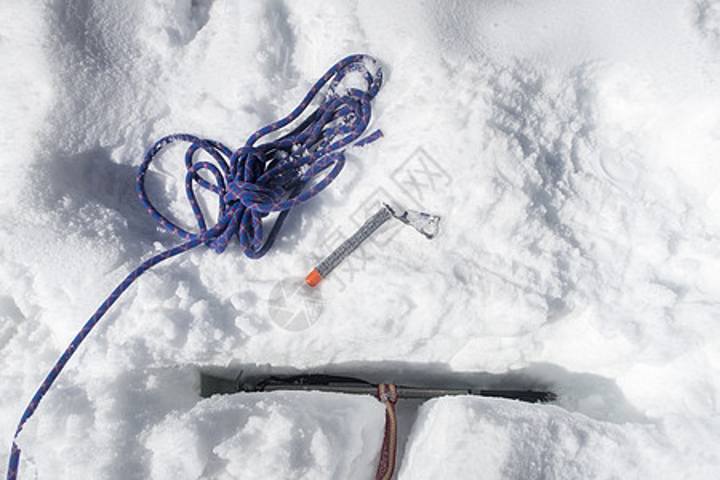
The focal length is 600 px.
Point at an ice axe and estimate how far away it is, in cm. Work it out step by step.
Pixel: (368, 229)
Edge pixels: (306, 277), (436, 215)
Size in pixels = sqrt((436 - 306)^2 + (277 - 215)^2) = 144 px
Real size ≈ 20.3 cm
Depth = focal length * real size / size in pixels = 600 * 20.3 / 144 = 84.6 cm
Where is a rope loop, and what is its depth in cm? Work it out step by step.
Pixel: (276, 160)
Edge pixels: (170, 231), (381, 84)
Size in pixels = sqrt((381 - 170)^2 + (231 - 84)^2) = 257 px
Real size ≈ 37.9 cm
Depth = focal length * real size / size in pixels = 600 * 37.9 / 257 = 88.5 cm
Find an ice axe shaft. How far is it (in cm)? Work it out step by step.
Pixel: (357, 386)
Edge pixels: (200, 383), (552, 396)
Size in pixels = sqrt((552 - 200)^2 + (396 - 383)^2) = 352 px
Real size ≈ 52.3 cm
Depth = focal length * real size / size in pixels = 600 * 52.3 / 352 = 89.1 cm
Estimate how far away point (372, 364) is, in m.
0.88
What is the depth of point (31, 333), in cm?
82.4
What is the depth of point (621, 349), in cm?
84.1
